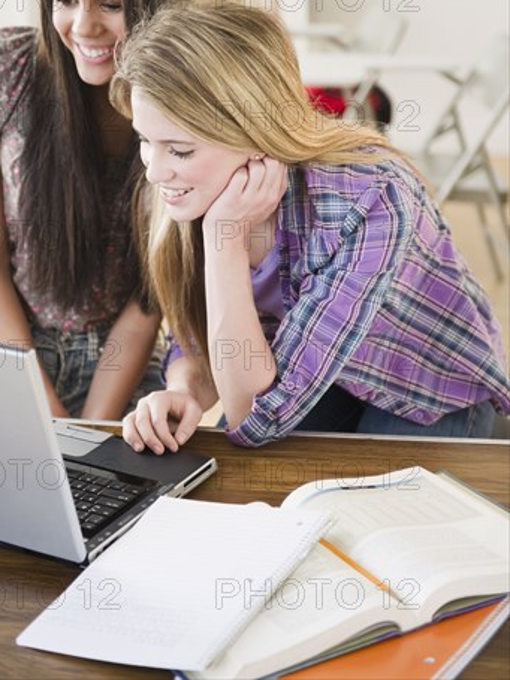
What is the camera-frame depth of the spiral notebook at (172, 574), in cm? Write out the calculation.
Opposite edges: (17, 643), (327, 517)
True size parallel to the image plane ~ 29.3 cm
Size in pixels = sqrt((327 - 17)**2 + (643 - 517)**2) = 335 px
Focal length ~ 1120 px
Distance from the camera = focal length * true size / size in pixels = 1120 * 29.3 / 335 = 98.0 cm
